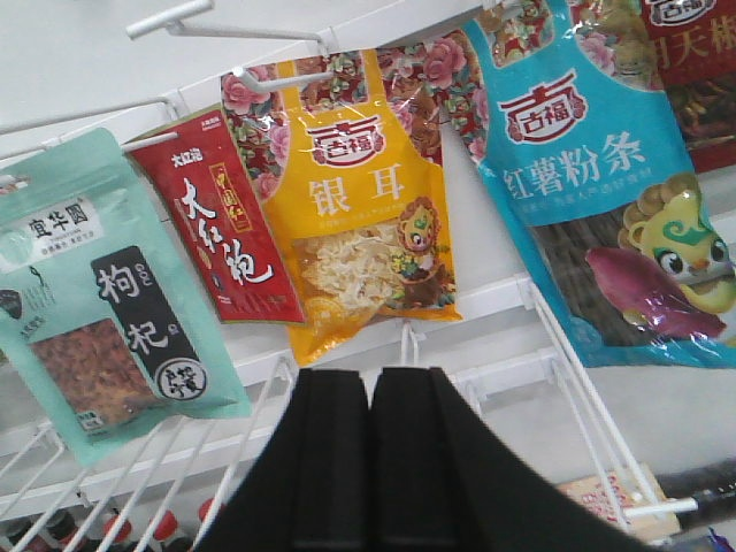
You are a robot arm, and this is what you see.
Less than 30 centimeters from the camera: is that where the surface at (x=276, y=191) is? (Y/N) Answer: N
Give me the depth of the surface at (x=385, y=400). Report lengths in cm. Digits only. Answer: 10.1
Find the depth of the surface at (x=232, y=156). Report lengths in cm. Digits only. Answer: 50.0
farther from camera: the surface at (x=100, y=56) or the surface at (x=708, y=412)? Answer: surface at (x=708, y=412)
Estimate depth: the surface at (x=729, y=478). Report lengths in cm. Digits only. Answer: 66.9
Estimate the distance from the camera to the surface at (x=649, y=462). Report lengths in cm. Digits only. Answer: 70.4
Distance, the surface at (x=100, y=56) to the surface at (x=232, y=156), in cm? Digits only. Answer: 18.8
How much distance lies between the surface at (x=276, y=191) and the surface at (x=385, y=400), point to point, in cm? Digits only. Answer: 43.3
